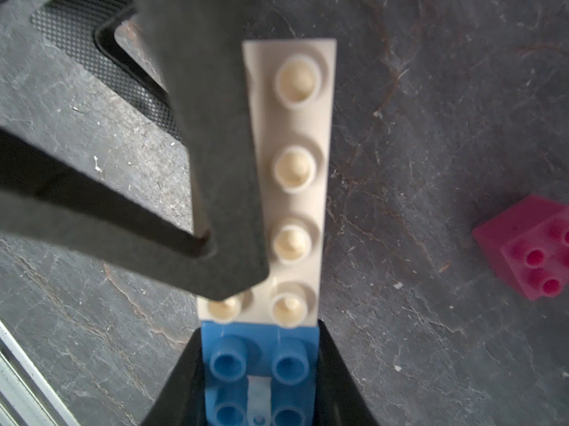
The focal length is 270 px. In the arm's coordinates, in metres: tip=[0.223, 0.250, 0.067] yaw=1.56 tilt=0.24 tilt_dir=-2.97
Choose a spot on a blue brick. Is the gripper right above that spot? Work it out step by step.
Blue brick: at (244, 349)
Spot straight below the gripper: (254, 349)
Error right in the image ≈ -0.002 m
Error up in the image ≈ 0.013 m
Image right, in the arm's axes = (cos(yaw), sin(yaw)) = (cos(1.56), sin(1.56)) = (0.011, 1.000)
Image up, in the arm's axes = (-sin(yaw), cos(yaw)) = (-1.000, 0.011)
Move = error right · image right + error up · image up = -0.002 · (0.011, 1.000) + 0.013 · (-1.000, 0.011) = (-0.013, -0.002) m
Goal = tip + move = (0.223, 0.250) + (-0.013, -0.002) = (0.210, 0.248) m
Distance to move = √((-0.013)² + (-0.002)²) = 0.013 m
Lined up (within 0.02 m)? 0.013 < 0.02, so yes
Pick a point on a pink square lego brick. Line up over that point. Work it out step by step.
Pink square lego brick: at (538, 248)
Spot straight below the gripper: (254, 349)
Error right in the image ≈ 0.121 m
Error up in the image ≈ 0.024 m
Image right, in the arm's axes = (cos(yaw), sin(yaw)) = (cos(1.56), sin(1.56)) = (0.011, 1.000)
Image up, in the arm's axes = (-sin(yaw), cos(yaw)) = (-1.000, 0.011)
Move = error right · image right + error up · image up = 0.121 · (0.011, 1.000) + 0.024 · (-1.000, 0.011) = (-0.023, 0.121) m
Goal = tip + move = (0.223, 0.250) + (-0.023, 0.121) = (0.200, 0.371) m
Distance to move = √((-0.023)² + 0.121²) = 0.123 m
Lined up already (within 0.02 m)? 0.123 ≥ 0.02, so no
